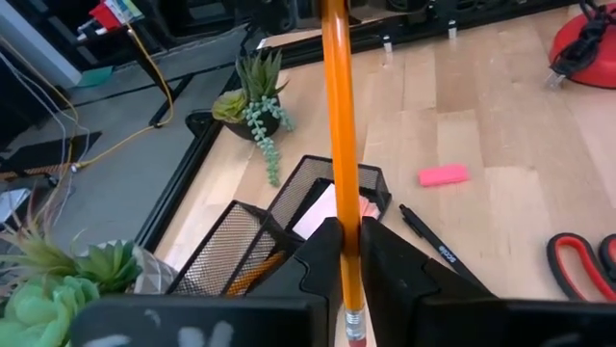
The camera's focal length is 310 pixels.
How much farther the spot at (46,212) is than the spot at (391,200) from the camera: 203 centimetres.
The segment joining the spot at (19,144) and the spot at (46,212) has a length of 188 centimetres.
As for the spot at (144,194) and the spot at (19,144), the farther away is the spot at (19,144).
